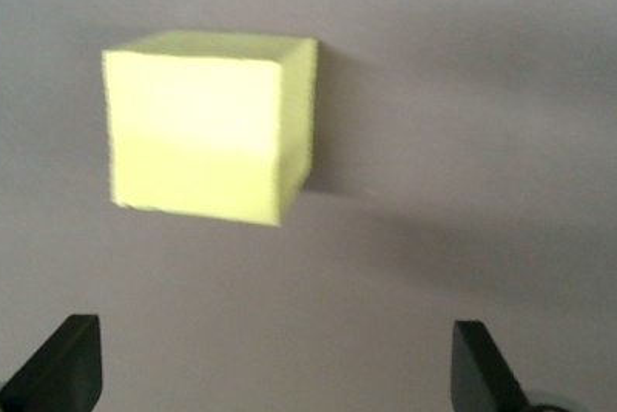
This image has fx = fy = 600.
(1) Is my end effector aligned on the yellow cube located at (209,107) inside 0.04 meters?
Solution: No
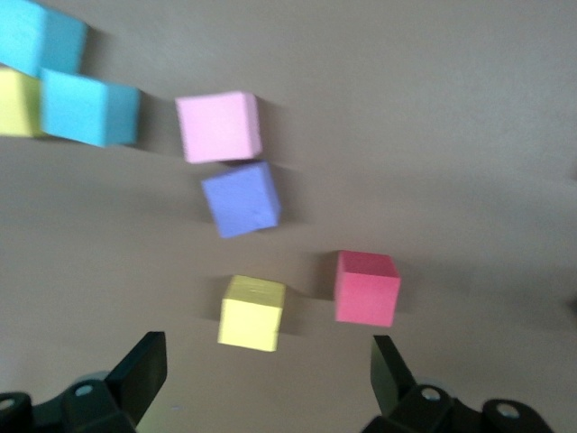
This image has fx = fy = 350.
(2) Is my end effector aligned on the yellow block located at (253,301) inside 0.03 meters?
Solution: No
